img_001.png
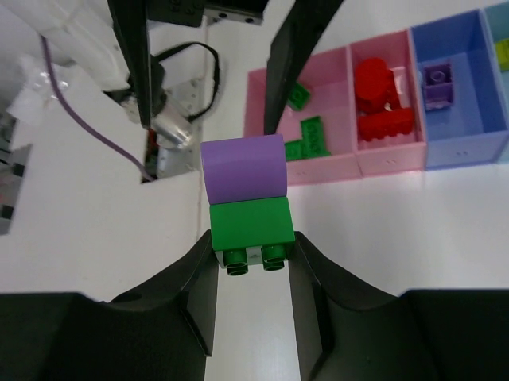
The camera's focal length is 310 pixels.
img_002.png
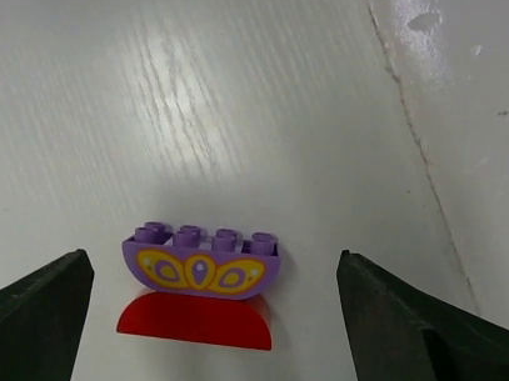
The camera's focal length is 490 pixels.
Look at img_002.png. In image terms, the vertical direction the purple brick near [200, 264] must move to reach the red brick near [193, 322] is down.
